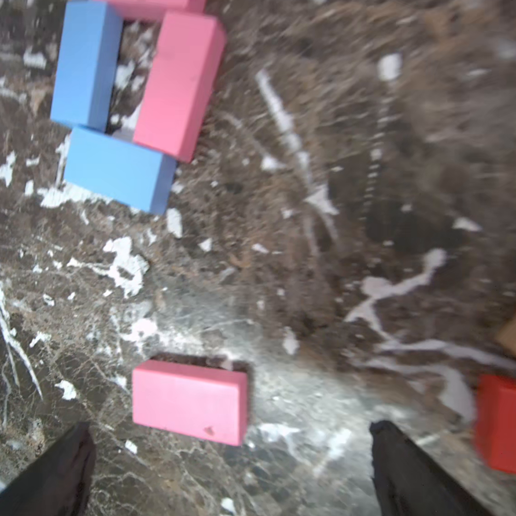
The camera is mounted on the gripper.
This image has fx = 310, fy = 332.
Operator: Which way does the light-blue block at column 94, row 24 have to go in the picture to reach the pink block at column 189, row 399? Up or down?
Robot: down
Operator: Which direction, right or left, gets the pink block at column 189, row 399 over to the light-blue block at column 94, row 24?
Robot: left
